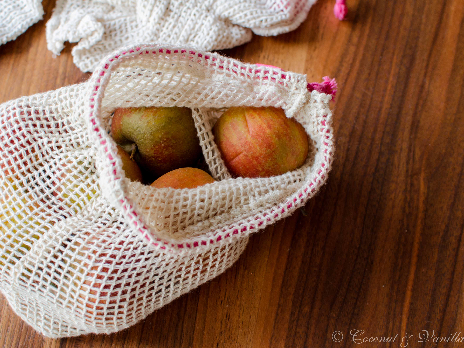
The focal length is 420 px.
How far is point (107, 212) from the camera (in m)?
0.282
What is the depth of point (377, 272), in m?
0.355
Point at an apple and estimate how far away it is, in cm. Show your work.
Position in the image: (259, 141)
Opposite edges: (213, 133), (308, 150)
Apparent span = sqrt((308 - 213)**2 + (150 - 133)**2) = 97 px
Physical span ~ 7.0 cm
Depth = focal length * physical span / apparent span = 420 * 7.0 / 97 = 30.3 cm
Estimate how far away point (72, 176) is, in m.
0.288
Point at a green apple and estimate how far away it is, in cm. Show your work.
Position in the image: (157, 138)
Opposite edges: (111, 123), (200, 152)
Apparent span = sqrt((200 - 111)**2 + (152 - 123)**2) = 94 px
Physical span ~ 7.0 cm
Depth = focal length * physical span / apparent span = 420 * 7.0 / 94 = 31.3 cm
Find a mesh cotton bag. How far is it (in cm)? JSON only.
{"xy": [110, 217], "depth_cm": 28.2}
